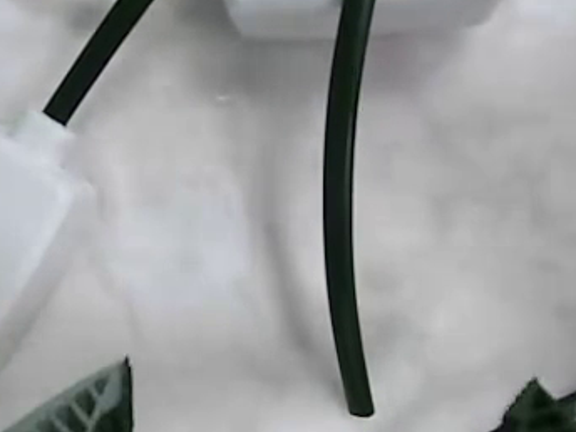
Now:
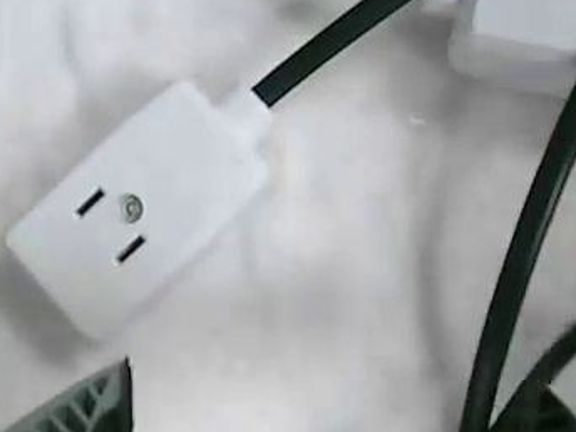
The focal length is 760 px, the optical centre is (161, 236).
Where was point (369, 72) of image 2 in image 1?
[164, 61]
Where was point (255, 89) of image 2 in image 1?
[45, 111]
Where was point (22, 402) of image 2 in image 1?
out of view
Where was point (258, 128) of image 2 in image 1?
[58, 147]
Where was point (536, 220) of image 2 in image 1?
[339, 171]
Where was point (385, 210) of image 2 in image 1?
[219, 193]
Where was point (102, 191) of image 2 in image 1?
out of view
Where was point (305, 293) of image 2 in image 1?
[164, 295]
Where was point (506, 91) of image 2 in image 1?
[304, 46]
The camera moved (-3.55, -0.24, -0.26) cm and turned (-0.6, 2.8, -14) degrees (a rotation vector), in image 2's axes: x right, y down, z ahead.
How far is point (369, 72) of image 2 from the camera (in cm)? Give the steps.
Same point in image 1: (164, 61)
Lens distortion: small
With the camera's turn undone = (164, 61) rotated by (0.6, -2.8, 14) degrees = (171, 54)
Shift in x = 171 − 369 = -198 px
Pixels from centre = 171 − 161 = 10 px
Depth = (focal length × move right − pixels from centre × move ahead) / shift = (760 × (-3.55) − 10 × (-0.26)) / (-198) = (-2698 − (-2.6)) / (-198) = -2695.4 / (-198) = 13.6 cm
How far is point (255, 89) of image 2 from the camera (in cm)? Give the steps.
Same point in image 1: (45, 111)
Lens distortion: small
With the camera's turn undone = (45, 111) rotated by (0.6, -2.8, 14) degrees = (42, 73)
Shift in x = 42 − 255 = -213 px
Pixels from centre = 42 − 161 = -119 px
Depth = (focal length × move right − pixels from centre × move ahead) / shift = (760 × (-3.55) − (-119) × (-0.26)) / (-213) = (-2698 − 30.94) / (-213) = -2728.94 / (-213) = 12.8 cm
